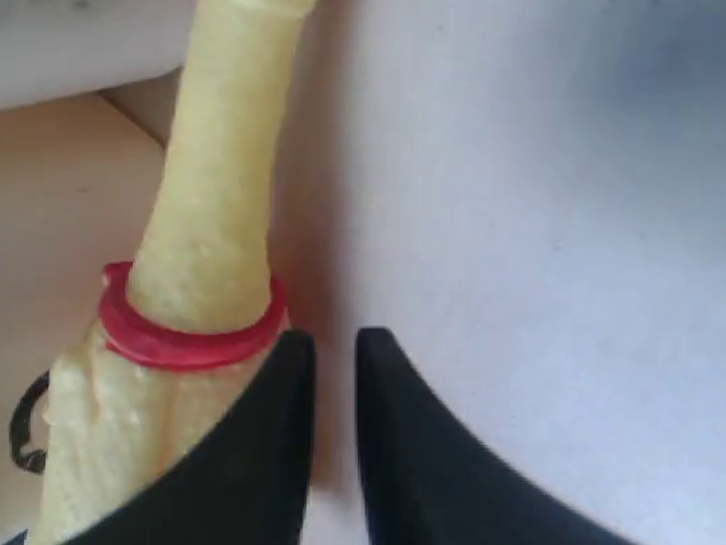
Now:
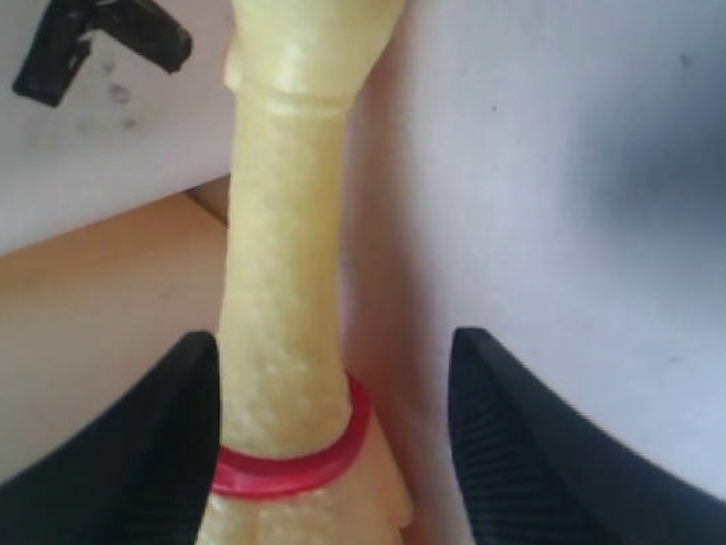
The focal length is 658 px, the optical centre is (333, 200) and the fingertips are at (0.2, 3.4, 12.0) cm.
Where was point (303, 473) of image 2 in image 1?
[223, 349]
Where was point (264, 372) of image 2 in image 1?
[198, 256]
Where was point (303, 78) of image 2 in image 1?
out of view
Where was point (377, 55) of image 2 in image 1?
out of view
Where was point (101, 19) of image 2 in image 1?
out of view
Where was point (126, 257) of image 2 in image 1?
[48, 150]
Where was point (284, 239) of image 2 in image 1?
[233, 130]
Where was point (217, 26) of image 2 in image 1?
out of view
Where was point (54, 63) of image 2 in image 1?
out of view
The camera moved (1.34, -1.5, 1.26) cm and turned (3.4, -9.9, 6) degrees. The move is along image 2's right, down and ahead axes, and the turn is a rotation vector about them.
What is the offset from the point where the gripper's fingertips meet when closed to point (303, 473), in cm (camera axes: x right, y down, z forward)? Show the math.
Same point in image 1: (223, 349)
Lens distortion: small
Corrected for the turn = (223, 349) rotated by (-3.4, 9.9, -6) degrees = (355, 393)
Parallax in y = 393 - 473 = -80 px
Pixels from centre = 393 - 200 = 193 px
Depth = (focal length * move down - pixels from centre * move ahead) / parallax = (658 * (-1.5) - 193 * 1.26) / (-80) = (-987 - 243.18) / (-80) = -1230.18 / (-80) = 15.4 cm
Right of the camera = (x - centre x) * depth / focal length = (303 - 333) * 15.4 / 658 = -0.7 cm
Down from the camera = (y - centre y) * depth / focal length = (473 - 200) * 15.4 / 658 = 6.4 cm
Offset = (right, down, depth) - fingertips = (-0.7, 6.4, 15.4) - (0.2, 3.4, 12.0) = (-0.9, 3.0, 3.4) cm
Between the fingers? no
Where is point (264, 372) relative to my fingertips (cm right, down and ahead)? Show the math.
Same point in image 1: (198, 256)
Lens distortion: small
Corrected for the turn = (198, 256) rotated by (-3.4, 9.9, -6) degrees = (321, 302)
Parallax in y = 302 - 372 = -70 px
Pixels from centre = 302 - 200 = 102 px
Depth = (focal length * move down - pixels from centre * move ahead) / parallax = (658 * (-1.5) - 102 * 1.26) / (-70) = (-987 - 128.52) / (-70) = -1115.52 / (-70) = 15.9 cm
Right of the camera = (x - centre x) * depth / focal length = (264 - 333) * 15.9 / 658 = -1.7 cm
Down from the camera = (y - centre y) * depth / focal length = (372 - 200) * 15.9 / 658 = 4.2 cm
Offset = (right, down, depth) - fingertips = (-1.7, 4.2, 15.9) - (0.2, 3.4, 12.0) = (-1.9, 0.8, 3.9) cm
Between the fingers? no
